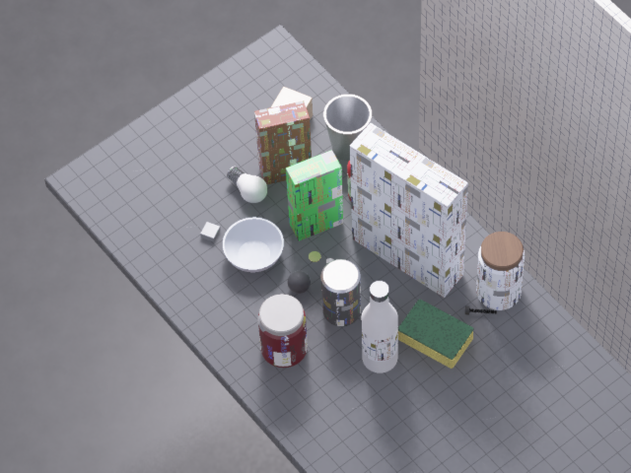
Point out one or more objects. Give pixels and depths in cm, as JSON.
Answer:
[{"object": "box", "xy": [408, 209], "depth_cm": 385.0}, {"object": "bottle", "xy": [380, 330], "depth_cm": 381.2}]

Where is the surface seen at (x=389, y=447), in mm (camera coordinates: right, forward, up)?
(124, 3859, -351)

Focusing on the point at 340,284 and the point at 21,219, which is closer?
the point at 340,284

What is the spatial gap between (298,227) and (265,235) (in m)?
0.067

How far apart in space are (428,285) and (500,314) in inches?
5.29

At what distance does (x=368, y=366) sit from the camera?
392.9 cm

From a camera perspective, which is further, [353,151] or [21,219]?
[21,219]

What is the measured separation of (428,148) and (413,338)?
3.878ft

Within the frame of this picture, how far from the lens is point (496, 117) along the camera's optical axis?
4664 mm

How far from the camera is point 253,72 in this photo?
4.268 m

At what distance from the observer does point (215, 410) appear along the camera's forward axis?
4.912 metres

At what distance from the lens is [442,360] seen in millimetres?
3926

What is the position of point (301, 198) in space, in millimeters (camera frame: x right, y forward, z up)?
(-24, 3962, 65)

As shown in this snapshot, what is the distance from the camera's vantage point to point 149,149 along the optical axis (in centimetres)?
418.5

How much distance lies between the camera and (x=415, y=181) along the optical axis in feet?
12.404

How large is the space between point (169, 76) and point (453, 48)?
3.113ft

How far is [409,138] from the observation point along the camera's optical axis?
526.1 centimetres

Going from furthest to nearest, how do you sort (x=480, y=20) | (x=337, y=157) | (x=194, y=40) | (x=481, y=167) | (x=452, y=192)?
(x=194, y=40) → (x=481, y=167) → (x=480, y=20) → (x=337, y=157) → (x=452, y=192)
